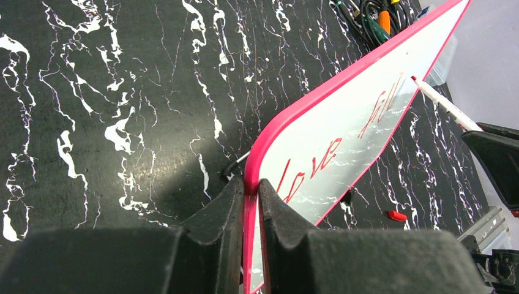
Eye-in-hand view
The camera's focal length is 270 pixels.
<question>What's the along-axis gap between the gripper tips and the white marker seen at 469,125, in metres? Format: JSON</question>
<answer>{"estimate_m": 0.102}</answer>
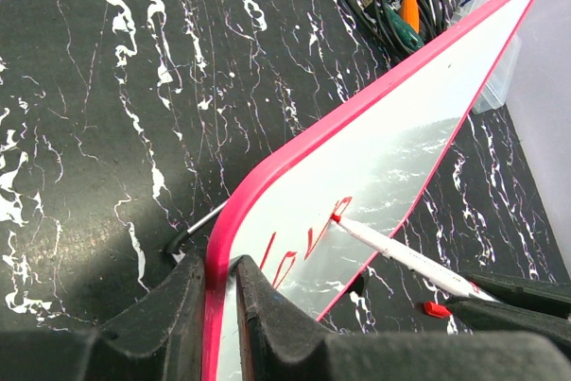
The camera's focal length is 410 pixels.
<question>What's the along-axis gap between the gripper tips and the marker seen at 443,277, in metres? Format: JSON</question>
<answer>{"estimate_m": 0.025}</answer>
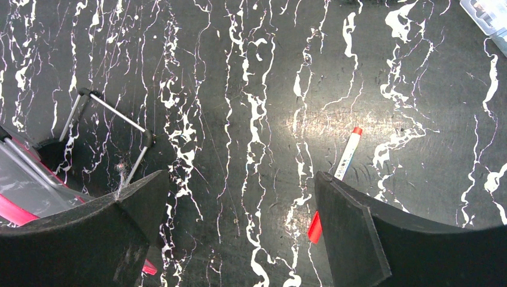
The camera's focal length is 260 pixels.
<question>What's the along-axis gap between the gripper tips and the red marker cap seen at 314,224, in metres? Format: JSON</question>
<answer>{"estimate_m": 0.042}</answer>
